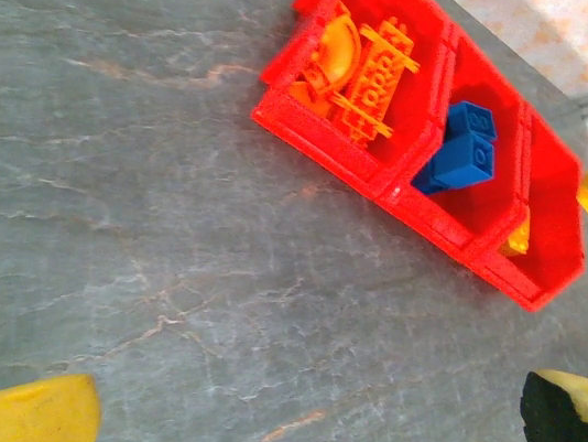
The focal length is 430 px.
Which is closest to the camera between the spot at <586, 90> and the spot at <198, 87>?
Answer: The spot at <198, 87> is in front.
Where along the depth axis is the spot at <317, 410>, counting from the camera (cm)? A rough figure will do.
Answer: Roughly 30 centimetres from the viewpoint.
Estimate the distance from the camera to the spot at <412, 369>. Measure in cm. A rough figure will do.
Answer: Its depth is about 37 centimetres.
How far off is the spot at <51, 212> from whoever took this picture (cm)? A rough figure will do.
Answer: Maybe 24 centimetres.
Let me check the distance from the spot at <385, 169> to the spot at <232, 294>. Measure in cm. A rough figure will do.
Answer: I'd say 15 centimetres.
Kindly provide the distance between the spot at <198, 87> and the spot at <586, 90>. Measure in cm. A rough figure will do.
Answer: It comes to 74 centimetres.
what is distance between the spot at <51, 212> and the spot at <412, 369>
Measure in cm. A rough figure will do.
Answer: About 30 centimetres, straight-line.
